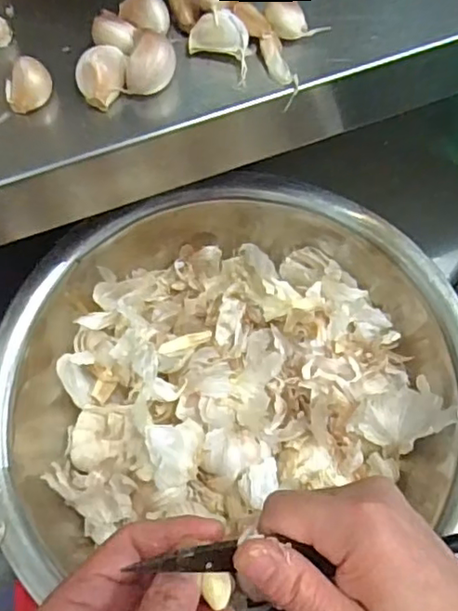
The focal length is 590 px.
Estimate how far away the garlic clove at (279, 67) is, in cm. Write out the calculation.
Endpoints: (263, 34), (292, 102)
True size ≈ 4.0 cm
Size in the image = √((292 − 263)² + (102 − 34)²) = 74 px
Depth = focal length × true size ÷ size in the image = 590 × 4.0 ÷ 74 = 31.9 cm
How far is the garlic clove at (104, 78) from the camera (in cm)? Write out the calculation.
Endpoints: (101, 45), (101, 111)
True size ≈ 3.4 cm
Size in the image = 111 − 45 = 66 px
Depth = focal length × true size ÷ size in the image = 590 × 3.4 ÷ 66 = 30.4 cm
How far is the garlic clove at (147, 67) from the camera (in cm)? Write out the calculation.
Endpoints: (148, 30), (148, 96)
True size ≈ 3.4 cm
Size in the image = 96 − 30 = 66 px
Depth = focal length × true size ÷ size in the image = 590 × 3.4 ÷ 66 = 30.4 cm
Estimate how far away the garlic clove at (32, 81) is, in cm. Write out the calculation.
Endpoints: (25, 55), (25, 114)
True size ≈ 3.0 cm
Size in the image = 114 − 55 = 59 px
Depth = focal length × true size ÷ size in the image = 590 × 3.0 ÷ 59 = 30.0 cm
